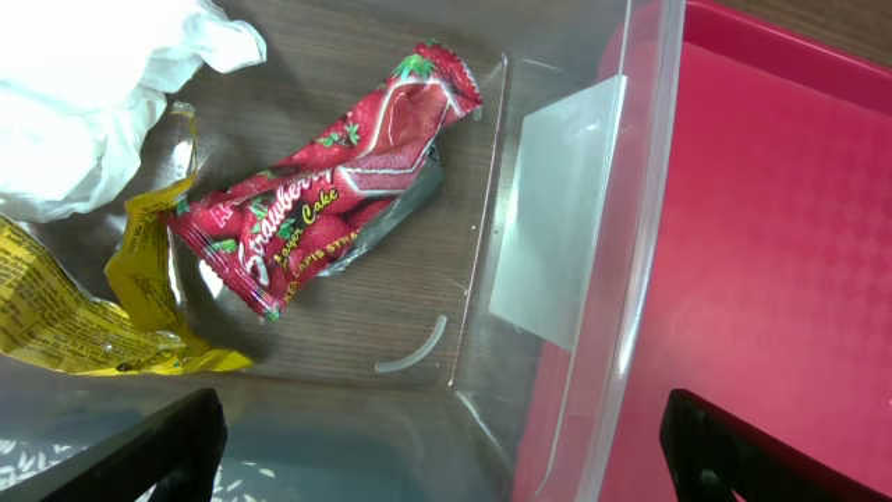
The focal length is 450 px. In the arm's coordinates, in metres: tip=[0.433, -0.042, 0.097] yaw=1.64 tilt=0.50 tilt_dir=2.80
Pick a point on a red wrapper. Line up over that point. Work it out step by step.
Red wrapper: at (336, 183)
Going straight down, the gripper lands at: (391, 328)
Offset right in the picture ≈ -0.023 m
Offset up in the picture ≈ 0.058 m
Picture right, in the arm's axes = (cos(yaw), sin(yaw)) = (cos(1.64), sin(1.64)) = (-0.069, 0.998)
Picture up, in the arm's axes = (-sin(yaw), cos(yaw)) = (-0.998, -0.069)
Move = offset right × picture right + offset up × picture up = -0.023 × (-0.069, 0.998) + 0.058 × (-0.998, -0.069) = (-0.056, -0.027) m
New position = tip + move = (0.433, -0.042) + (-0.056, -0.027) = (0.377, -0.069) m
Length of the move = √((-0.056)² + (-0.027)²) = 0.062 m
Lined up before moving (within 0.02 m)? 0.062 ≥ 0.02, so no
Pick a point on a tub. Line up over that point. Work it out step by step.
Tub: at (613, 280)
Going straight down, the gripper lands at: (391, 328)
Offset right in the picture ≈ 0.049 m
Offset up in the picture ≈ 0.027 m
Picture right, in the arm's axes = (cos(yaw), sin(yaw)) = (cos(1.64), sin(1.64)) = (-0.069, 0.998)
Picture up, in the arm's axes = (-sin(yaw), cos(yaw)) = (-0.998, -0.069)
Move = offset right × picture right + offset up × picture up = 0.049 × (-0.069, 0.998) + 0.027 × (-0.998, -0.069) = (-0.030, 0.047) m
New position = tip + move = (0.433, -0.042) + (-0.030, 0.047) = (0.403, 0.005) m
Length of the move = √((-0.030)² + 0.047²) = 0.056 m
Lined up before moving (within 0.02 m)? 0.056 ≥ 0.02, so no
